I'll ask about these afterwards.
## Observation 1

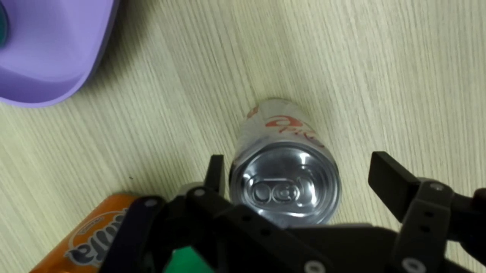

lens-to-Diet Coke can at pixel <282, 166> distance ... 13.1 cm
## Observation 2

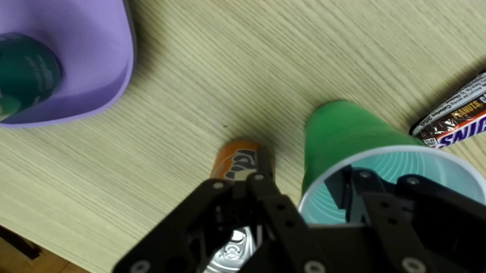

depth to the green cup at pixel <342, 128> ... 17.5 cm
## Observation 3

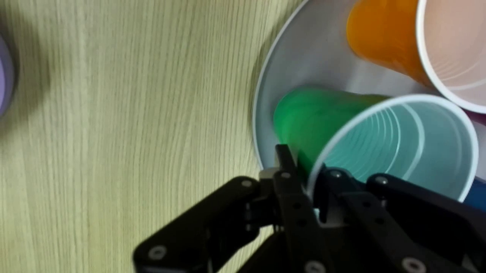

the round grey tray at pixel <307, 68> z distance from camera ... 24.0 cm
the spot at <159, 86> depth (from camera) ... 24.1 cm
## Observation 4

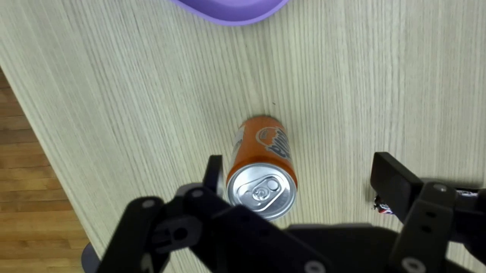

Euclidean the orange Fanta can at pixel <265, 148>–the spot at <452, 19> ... 20.9 cm
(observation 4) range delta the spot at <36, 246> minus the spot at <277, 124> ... 112.4 cm
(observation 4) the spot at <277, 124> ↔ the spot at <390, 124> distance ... 12.0 cm
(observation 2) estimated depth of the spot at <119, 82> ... 23.2 cm
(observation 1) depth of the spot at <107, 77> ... 23.2 cm
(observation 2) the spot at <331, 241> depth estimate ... 8.9 cm
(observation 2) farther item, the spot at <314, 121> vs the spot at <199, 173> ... The spot at <199, 173>
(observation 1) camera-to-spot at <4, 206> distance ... 27.5 cm
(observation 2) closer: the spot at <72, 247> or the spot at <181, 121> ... The spot at <181, 121>
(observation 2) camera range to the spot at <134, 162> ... 27.7 cm
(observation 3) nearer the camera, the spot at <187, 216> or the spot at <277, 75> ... The spot at <187, 216>
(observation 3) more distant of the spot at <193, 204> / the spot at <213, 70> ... The spot at <193, 204>
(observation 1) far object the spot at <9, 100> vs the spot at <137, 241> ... The spot at <9, 100>
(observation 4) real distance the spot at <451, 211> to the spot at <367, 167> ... 23.2 cm
